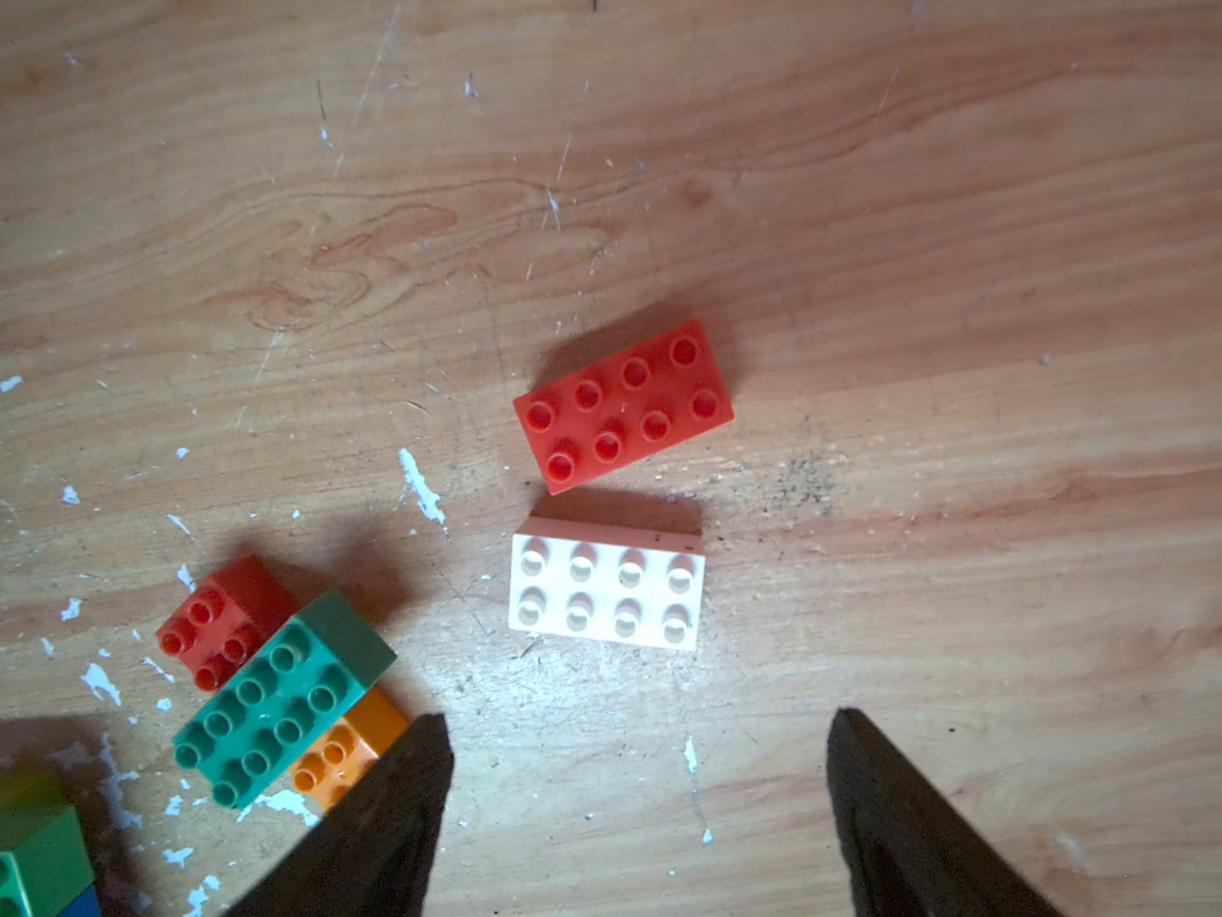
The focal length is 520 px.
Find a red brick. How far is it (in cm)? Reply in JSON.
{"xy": [624, 406], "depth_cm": 16.3}
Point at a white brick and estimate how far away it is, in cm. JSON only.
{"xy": [606, 591], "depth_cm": 17.1}
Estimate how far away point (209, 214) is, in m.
0.179
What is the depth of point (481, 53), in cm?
16.6
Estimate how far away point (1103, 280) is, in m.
0.167
